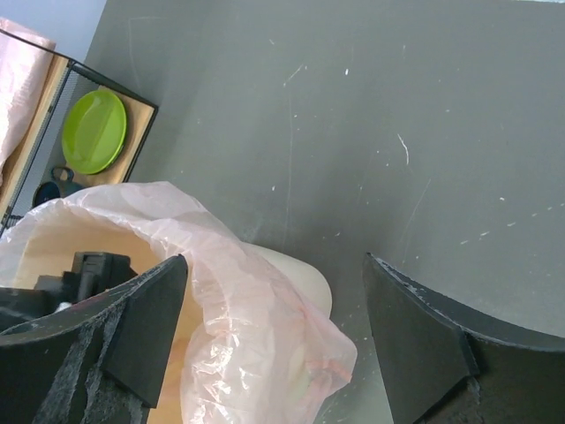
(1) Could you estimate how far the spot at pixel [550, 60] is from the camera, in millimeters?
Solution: Approximately 373 millimeters.
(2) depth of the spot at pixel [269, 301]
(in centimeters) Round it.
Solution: It's roughly 20 centimeters from the lens.
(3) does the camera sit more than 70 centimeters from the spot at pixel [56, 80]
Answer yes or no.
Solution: no
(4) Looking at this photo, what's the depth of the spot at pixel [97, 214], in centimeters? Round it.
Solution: 24 centimeters or so.
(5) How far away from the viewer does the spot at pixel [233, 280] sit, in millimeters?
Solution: It's 201 millimeters away.
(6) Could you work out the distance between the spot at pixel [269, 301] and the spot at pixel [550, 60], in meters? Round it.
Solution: The distance is about 0.41 meters.
